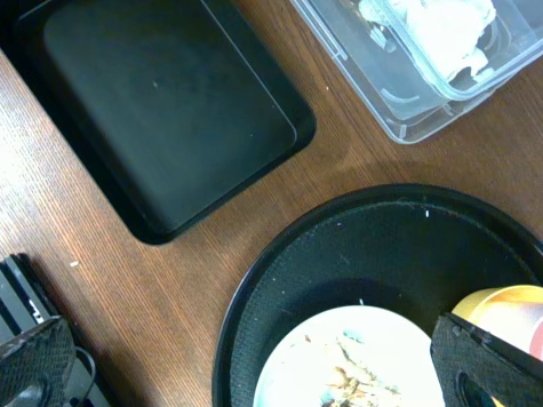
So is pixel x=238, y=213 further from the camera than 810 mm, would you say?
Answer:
no
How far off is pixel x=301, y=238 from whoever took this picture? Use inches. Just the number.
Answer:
14.2
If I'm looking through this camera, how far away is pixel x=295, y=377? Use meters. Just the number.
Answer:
0.346
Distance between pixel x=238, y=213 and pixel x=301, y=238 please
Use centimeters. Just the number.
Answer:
6.5
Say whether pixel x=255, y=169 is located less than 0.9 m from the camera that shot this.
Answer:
yes
